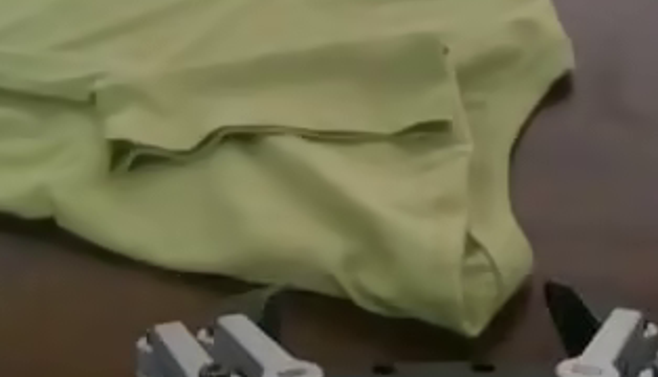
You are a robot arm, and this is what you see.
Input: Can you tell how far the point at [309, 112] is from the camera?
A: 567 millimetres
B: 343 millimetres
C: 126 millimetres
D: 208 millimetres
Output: B: 343 millimetres
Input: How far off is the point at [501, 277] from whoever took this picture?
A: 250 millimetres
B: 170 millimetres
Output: A: 250 millimetres
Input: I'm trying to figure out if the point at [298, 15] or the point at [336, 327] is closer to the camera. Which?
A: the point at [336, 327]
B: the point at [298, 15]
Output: A: the point at [336, 327]
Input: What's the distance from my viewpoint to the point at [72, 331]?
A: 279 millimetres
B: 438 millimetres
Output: A: 279 millimetres
